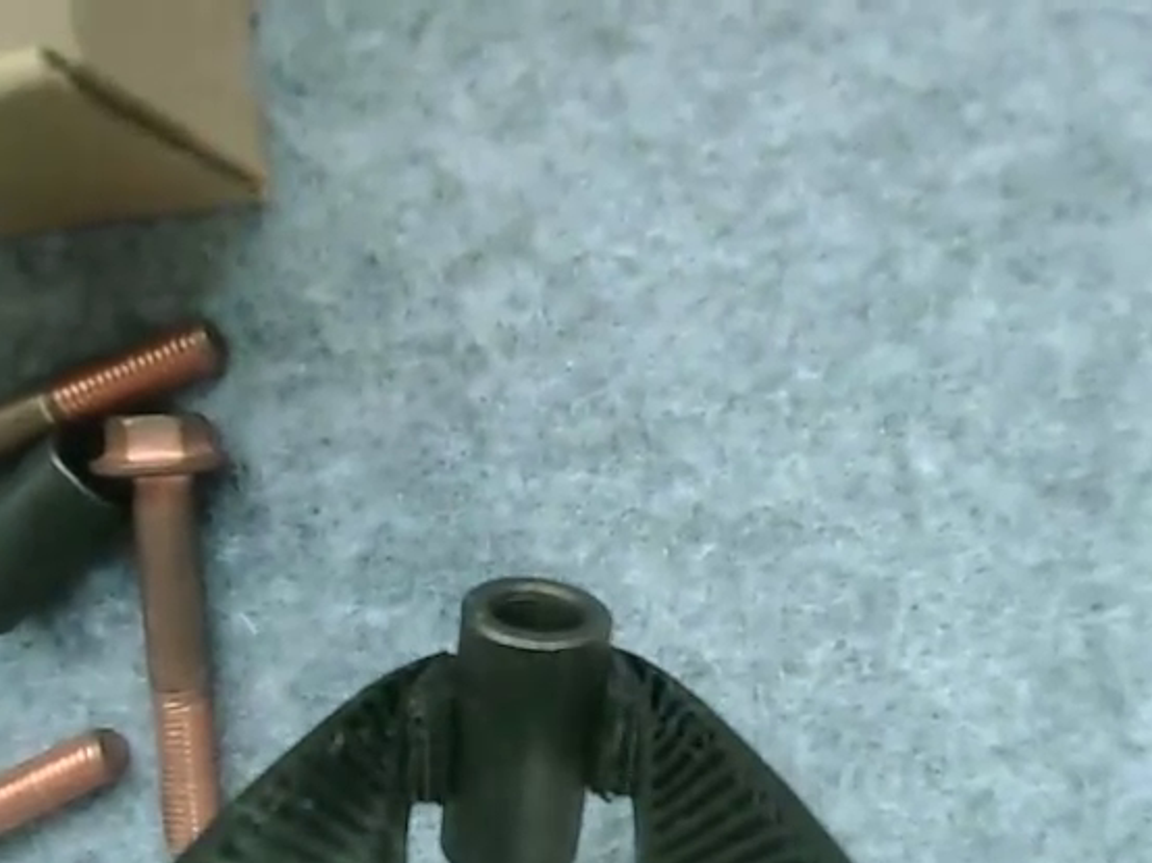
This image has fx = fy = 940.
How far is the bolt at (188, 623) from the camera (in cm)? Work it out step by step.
Physical size ≈ 6.1 cm
Edge pixels: (148, 417), (217, 766)
Apparent size = √((217 - 148)² + (766 - 417)²) = 356 px
Distance from the camera = focal length × physical size / apparent size = 940 × 6.1 / 356 = 16.1 cm
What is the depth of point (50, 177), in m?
0.133
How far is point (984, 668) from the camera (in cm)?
14.8
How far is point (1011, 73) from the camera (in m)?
0.142
